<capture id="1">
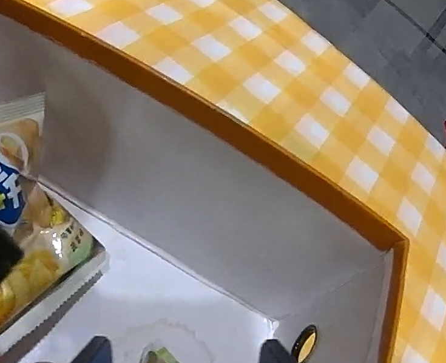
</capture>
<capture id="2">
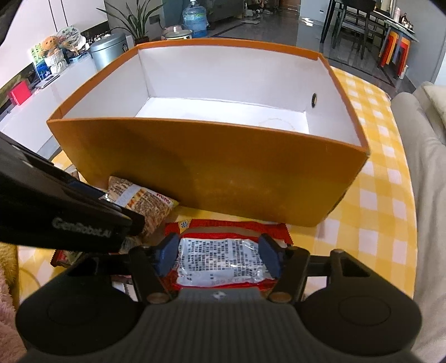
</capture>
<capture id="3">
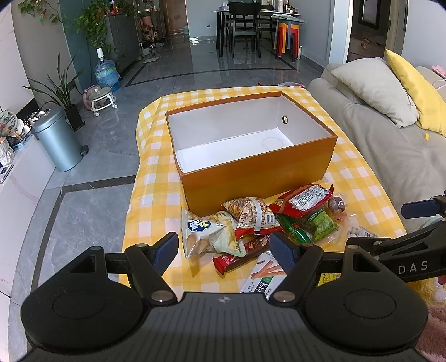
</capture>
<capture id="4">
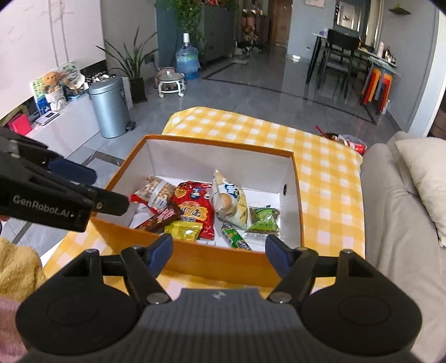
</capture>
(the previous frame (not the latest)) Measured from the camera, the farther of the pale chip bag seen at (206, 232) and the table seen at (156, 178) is the table.
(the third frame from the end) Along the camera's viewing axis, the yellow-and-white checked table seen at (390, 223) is 19.9 cm out.
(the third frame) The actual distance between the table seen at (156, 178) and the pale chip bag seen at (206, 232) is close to 21.6 cm.
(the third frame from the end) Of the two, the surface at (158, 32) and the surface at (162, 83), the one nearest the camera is the surface at (162, 83).
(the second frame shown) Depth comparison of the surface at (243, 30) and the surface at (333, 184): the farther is the surface at (243, 30).
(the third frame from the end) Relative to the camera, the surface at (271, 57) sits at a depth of 25.6 cm.
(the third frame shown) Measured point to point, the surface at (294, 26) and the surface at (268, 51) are 83.0 cm apart.
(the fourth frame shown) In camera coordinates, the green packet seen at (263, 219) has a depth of 35.3 cm.
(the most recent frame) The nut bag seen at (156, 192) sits 37.1 cm from the camera.
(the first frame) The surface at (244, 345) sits 24.9 cm from the camera.
